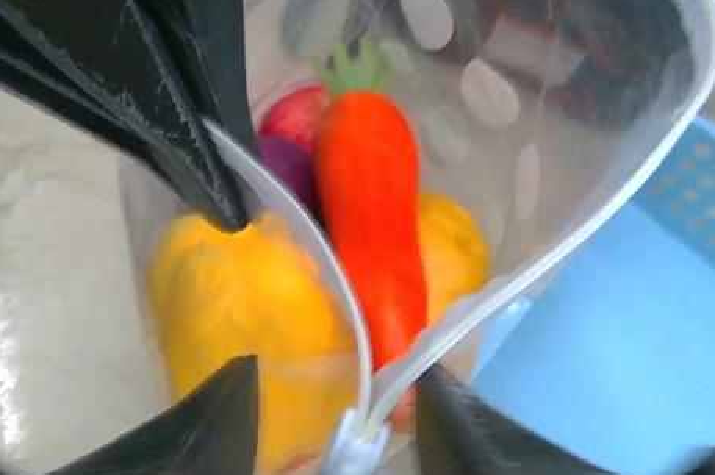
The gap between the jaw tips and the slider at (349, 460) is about 1.1 inches.
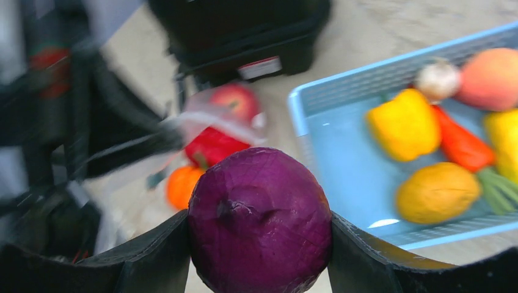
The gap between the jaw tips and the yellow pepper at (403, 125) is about 9.6 inches.
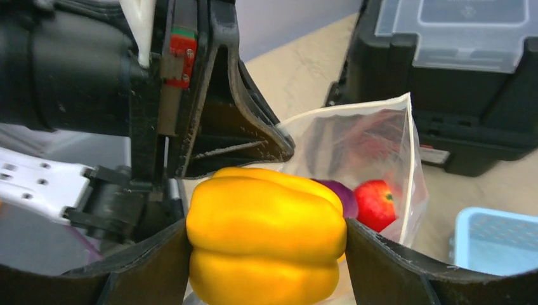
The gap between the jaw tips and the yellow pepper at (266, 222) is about 1.5 inches.
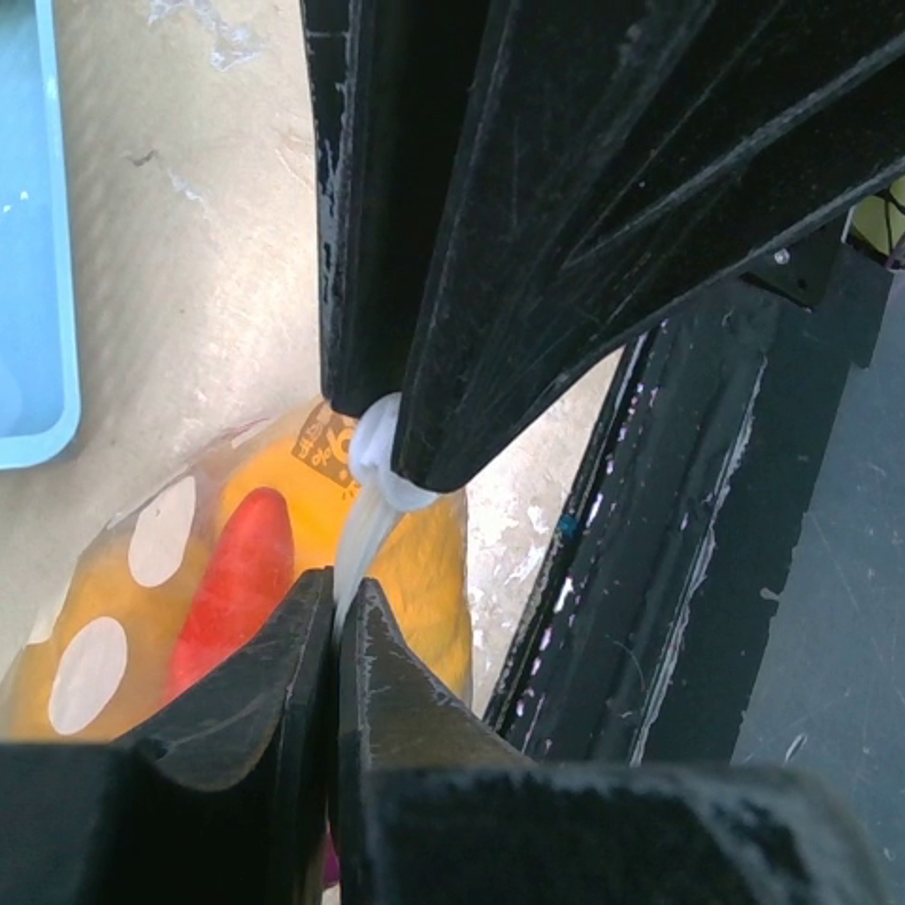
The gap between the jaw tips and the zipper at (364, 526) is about 1.2 inches.
